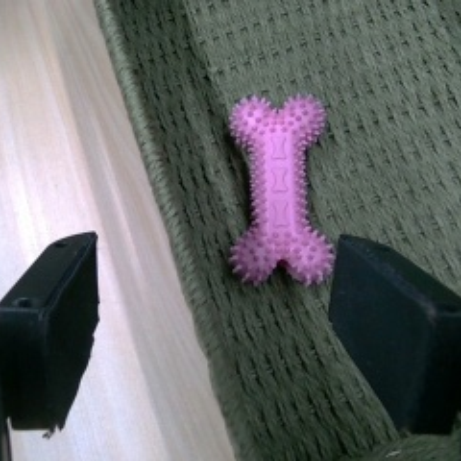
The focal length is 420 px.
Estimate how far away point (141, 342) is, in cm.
26.2
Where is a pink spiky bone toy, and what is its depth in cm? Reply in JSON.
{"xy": [281, 193], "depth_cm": 24.5}
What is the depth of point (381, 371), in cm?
8.1
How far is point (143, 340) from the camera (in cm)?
26.2
